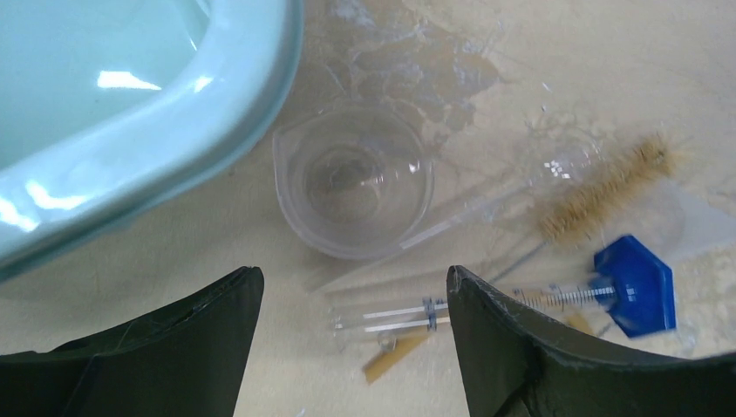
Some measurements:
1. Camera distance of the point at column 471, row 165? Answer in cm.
I'd say 21 cm.
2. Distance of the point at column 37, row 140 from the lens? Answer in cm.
I'd estimate 18 cm.
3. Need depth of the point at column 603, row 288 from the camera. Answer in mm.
The point at column 603, row 288 sits about 202 mm away.
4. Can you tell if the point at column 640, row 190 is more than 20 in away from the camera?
no
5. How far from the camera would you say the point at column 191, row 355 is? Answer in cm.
Looks like 9 cm.
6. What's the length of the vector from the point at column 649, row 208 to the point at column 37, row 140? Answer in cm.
Somewhere around 34 cm.
